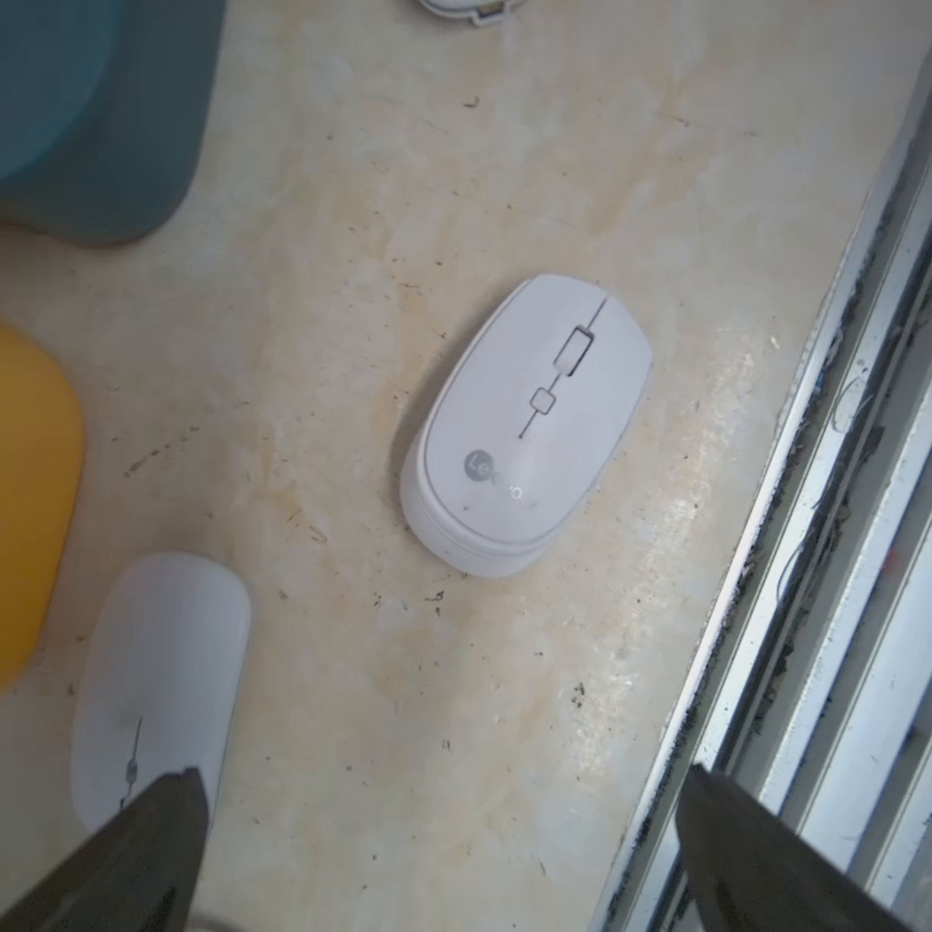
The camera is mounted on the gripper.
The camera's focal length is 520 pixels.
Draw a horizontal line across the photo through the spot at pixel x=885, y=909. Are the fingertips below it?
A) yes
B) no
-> B) no
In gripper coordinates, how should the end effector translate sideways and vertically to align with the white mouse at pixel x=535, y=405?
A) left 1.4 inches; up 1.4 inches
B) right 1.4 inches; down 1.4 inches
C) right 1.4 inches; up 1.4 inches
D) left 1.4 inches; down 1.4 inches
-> C) right 1.4 inches; up 1.4 inches
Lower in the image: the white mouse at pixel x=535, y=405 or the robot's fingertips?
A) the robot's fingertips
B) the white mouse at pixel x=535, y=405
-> A) the robot's fingertips
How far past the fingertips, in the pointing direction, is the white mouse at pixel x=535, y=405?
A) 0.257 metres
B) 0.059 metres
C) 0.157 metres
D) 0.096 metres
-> D) 0.096 metres
